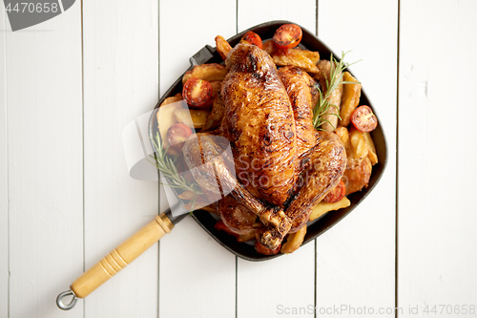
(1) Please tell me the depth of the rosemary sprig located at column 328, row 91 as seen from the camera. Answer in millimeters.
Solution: 457 mm.
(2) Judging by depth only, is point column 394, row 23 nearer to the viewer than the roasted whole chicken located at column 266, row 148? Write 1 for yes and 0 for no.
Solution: 0
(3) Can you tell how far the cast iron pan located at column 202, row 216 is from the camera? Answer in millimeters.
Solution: 491 mm.
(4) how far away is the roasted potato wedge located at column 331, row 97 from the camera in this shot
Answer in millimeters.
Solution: 465 mm.
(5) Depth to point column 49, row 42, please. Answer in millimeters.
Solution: 534 mm.
